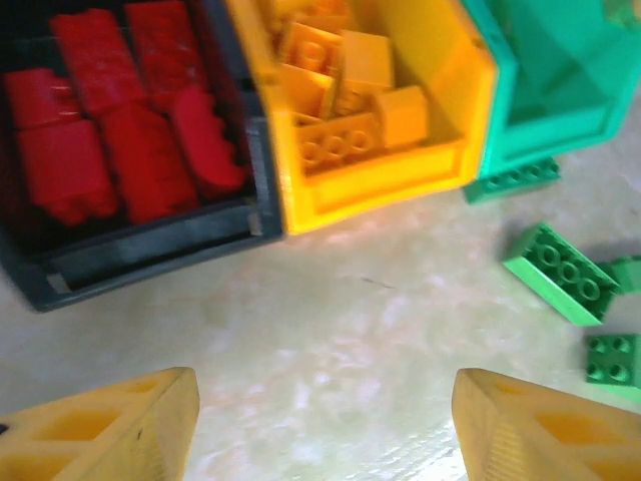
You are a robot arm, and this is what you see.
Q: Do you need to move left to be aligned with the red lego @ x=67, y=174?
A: yes
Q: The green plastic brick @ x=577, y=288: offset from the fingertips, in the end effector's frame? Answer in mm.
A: right 156 millimeters / down 72 millimeters / forward 132 millimeters
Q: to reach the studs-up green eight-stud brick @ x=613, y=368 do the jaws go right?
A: yes
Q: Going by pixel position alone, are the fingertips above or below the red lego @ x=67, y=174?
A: below
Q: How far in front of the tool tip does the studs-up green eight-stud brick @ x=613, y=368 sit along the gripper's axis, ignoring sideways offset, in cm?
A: 10.1 centimeters
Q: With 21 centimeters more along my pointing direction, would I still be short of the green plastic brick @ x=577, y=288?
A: no
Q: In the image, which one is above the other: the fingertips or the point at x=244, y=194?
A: the point at x=244, y=194
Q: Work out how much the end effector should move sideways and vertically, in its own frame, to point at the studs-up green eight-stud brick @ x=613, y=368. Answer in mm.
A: right 172 millimeters / down 108 millimeters
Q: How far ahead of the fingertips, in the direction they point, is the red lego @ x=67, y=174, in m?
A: 0.107 meters
